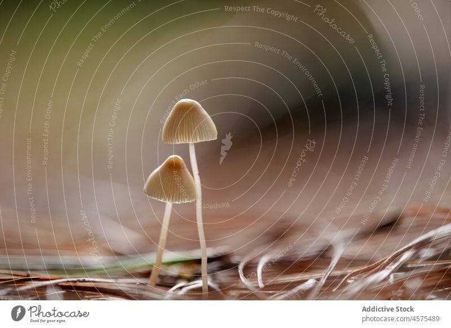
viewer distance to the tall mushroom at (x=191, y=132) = 15.5 cm
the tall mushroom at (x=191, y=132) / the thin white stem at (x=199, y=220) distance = 2.8 cm
